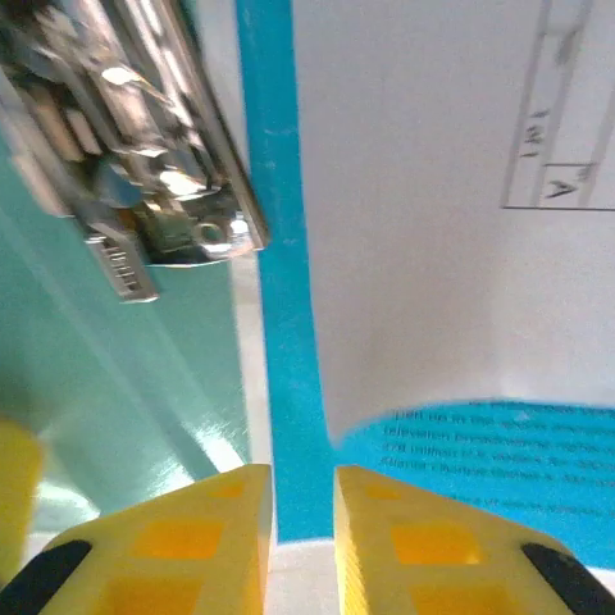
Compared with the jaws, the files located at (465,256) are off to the right.
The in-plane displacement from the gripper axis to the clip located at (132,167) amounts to 30 mm to the left and 55 mm up.
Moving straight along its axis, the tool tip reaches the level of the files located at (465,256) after 17 mm.
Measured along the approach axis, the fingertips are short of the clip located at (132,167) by 21 mm.
